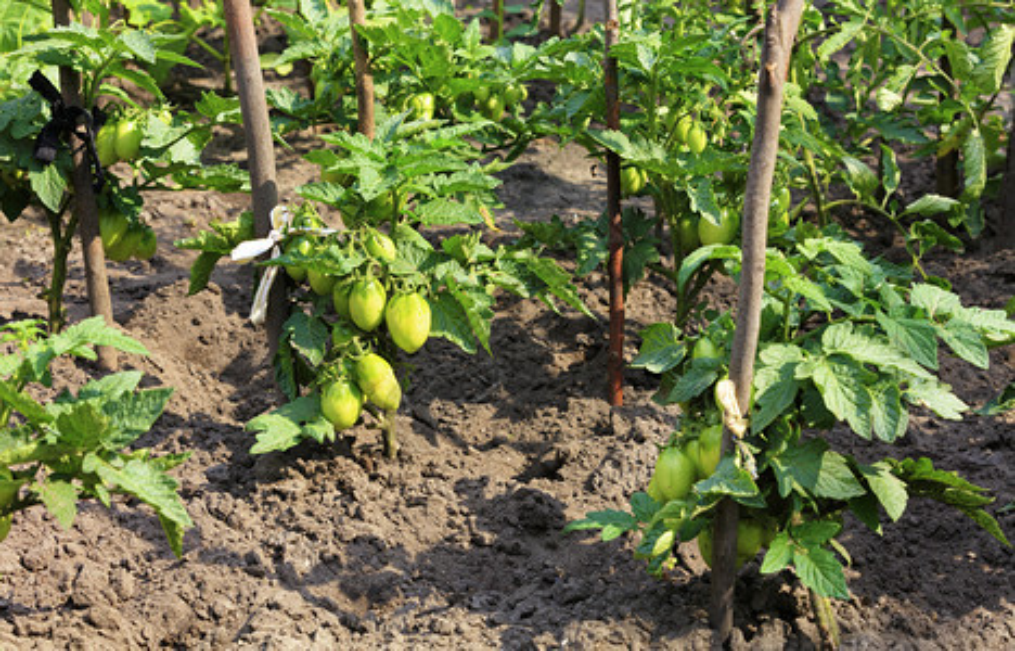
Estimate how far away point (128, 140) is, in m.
2.947
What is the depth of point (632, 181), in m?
3.324
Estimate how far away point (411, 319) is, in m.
2.609
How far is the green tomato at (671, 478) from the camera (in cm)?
218.9
